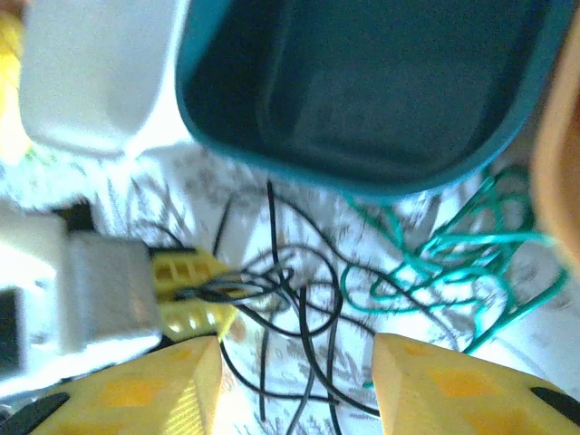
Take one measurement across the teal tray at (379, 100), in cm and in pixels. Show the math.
True span ≈ 15.3 cm
Opposite edges: (178, 101), (536, 101)
Apparent span = 536 − 178 = 358 px
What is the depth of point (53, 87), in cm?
28.0
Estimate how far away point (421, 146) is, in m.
0.185
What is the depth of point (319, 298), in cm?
21.0
